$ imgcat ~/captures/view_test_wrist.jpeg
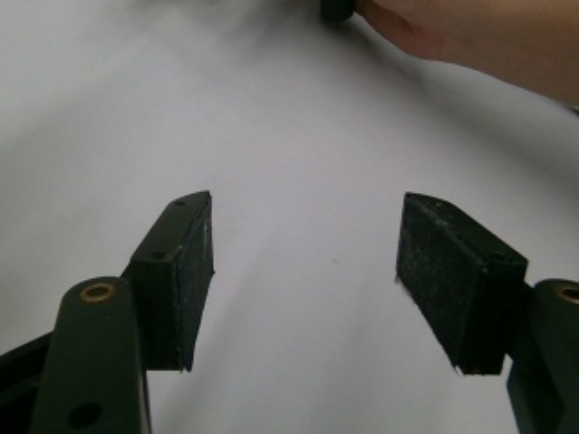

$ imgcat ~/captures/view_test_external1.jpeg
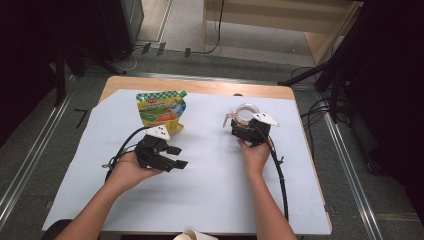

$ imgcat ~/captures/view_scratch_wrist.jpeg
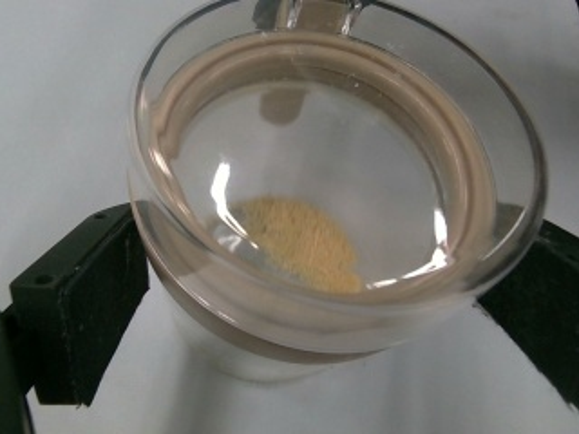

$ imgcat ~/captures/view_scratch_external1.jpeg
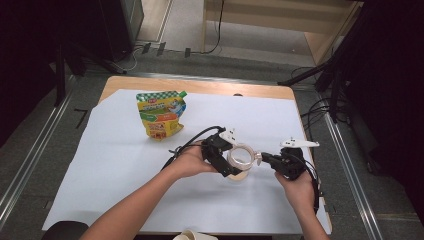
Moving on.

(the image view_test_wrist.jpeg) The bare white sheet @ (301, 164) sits 22.5 cm from the camera.
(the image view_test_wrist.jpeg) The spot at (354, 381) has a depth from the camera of 17.8 cm.
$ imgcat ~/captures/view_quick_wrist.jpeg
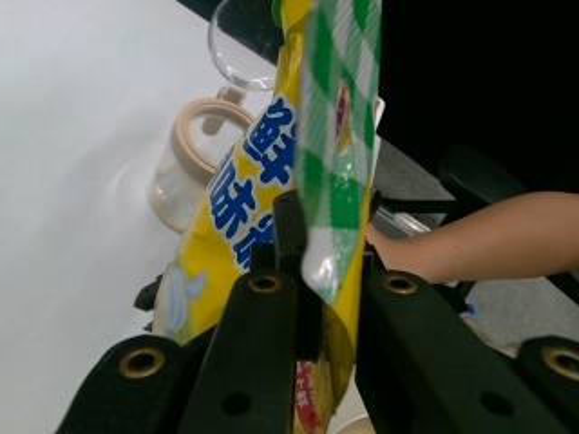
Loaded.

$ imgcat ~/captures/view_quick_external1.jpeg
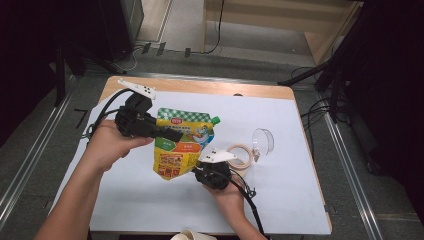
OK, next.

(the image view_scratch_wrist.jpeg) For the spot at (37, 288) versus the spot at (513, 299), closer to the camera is the spot at (37, 288).
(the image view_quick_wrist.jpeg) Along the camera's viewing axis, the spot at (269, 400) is 5.0 cm out.
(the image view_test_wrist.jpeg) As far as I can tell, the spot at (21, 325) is 14.4 cm from the camera.
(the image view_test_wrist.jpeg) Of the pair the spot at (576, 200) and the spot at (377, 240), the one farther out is the spot at (576, 200).
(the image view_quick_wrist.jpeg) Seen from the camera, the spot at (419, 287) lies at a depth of 7.5 cm.
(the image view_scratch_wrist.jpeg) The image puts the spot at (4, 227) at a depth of 15.7 cm.
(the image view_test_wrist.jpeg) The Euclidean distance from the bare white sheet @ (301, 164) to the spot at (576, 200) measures 21.1 cm.
